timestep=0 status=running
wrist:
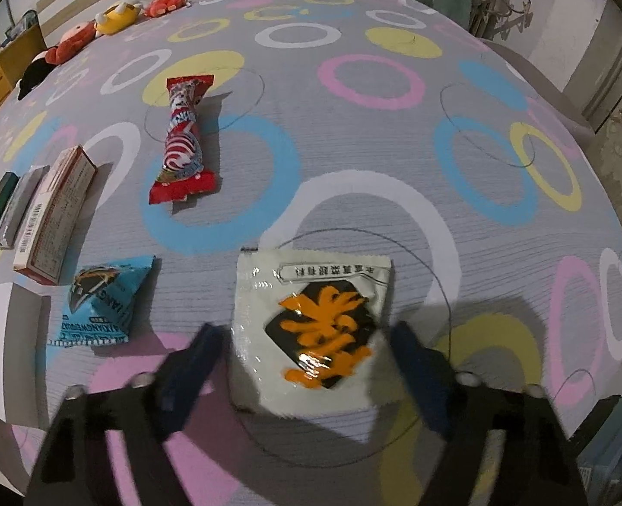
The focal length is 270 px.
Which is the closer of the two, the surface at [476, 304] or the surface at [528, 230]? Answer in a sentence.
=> The surface at [476, 304] is closest.
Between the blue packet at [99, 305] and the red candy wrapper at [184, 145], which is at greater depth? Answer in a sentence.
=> I'd go with the red candy wrapper.
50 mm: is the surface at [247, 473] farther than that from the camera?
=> Yes.
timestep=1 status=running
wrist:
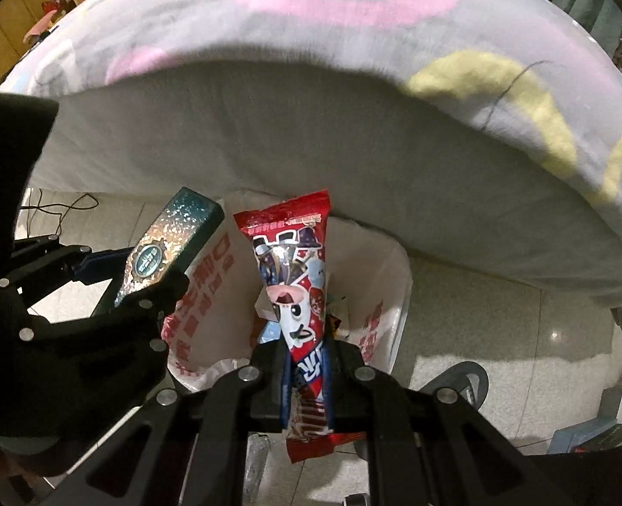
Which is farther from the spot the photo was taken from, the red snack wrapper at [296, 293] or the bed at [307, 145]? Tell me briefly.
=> Probably the bed.
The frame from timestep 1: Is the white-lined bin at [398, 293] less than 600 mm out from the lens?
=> Yes.
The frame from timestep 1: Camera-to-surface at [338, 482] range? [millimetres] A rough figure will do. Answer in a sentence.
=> I'd say 362 mm.
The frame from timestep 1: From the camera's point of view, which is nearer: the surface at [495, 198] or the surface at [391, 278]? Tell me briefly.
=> Should be the surface at [495, 198].
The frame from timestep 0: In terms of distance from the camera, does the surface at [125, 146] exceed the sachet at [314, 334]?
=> Yes.
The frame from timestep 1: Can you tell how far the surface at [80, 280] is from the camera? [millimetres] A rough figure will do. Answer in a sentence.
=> It's about 108 mm away.
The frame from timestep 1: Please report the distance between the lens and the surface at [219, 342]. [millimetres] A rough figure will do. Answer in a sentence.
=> The surface at [219, 342] sits about 332 mm away.
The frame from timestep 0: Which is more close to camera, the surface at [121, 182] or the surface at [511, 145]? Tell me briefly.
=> The surface at [121, 182], I think.
